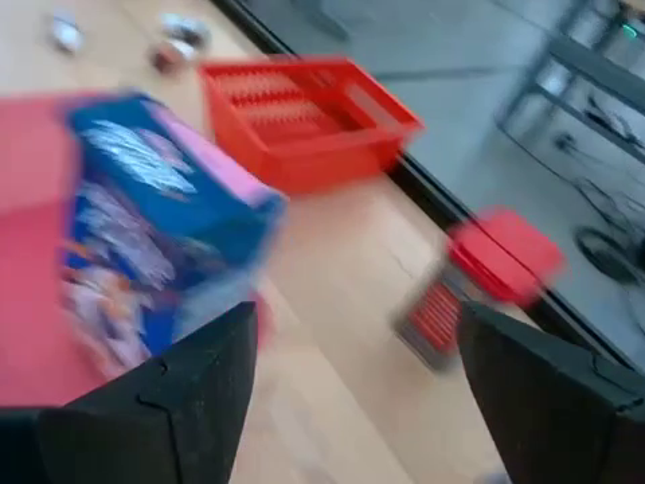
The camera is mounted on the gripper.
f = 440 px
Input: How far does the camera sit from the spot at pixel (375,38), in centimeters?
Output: 305.7 cm
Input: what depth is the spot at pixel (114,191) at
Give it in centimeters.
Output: 13.0 cm
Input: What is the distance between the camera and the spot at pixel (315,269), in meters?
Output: 0.293 m
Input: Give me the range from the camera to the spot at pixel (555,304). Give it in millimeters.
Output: 310 mm
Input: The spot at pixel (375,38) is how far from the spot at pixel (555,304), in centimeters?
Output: 312.3 cm
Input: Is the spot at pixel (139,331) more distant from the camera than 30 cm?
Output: No
